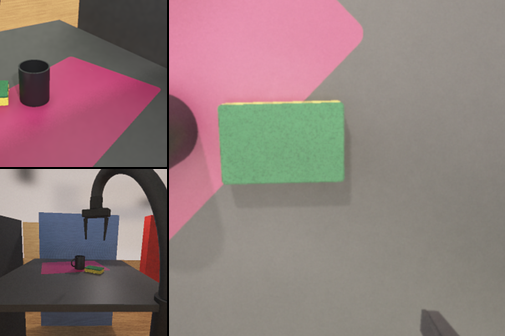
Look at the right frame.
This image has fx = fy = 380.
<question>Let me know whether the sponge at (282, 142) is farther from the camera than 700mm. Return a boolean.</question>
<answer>False</answer>
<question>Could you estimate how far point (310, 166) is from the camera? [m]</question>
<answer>Depth: 0.333m.</answer>
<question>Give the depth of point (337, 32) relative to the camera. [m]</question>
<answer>Depth: 0.336m.</answer>
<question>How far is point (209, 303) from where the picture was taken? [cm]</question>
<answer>About 38.2cm.</answer>
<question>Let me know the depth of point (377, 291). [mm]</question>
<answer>Point (377, 291) sits about 395mm away.</answer>
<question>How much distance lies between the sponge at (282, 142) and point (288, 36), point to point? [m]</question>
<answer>Roughly 0.096m.</answer>
